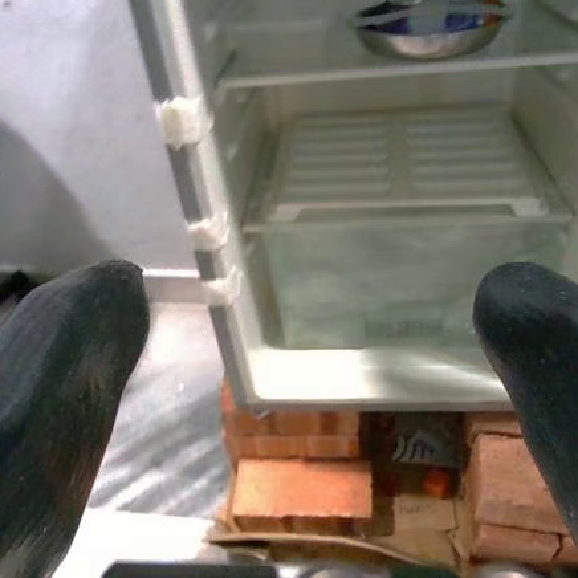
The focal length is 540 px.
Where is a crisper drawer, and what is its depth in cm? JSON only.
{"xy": [412, 287], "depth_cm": 71.4}
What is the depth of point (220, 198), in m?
0.570
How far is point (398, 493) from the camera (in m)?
0.859
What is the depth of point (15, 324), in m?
0.069
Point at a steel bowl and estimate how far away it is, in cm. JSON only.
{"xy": [431, 25], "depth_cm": 53.2}
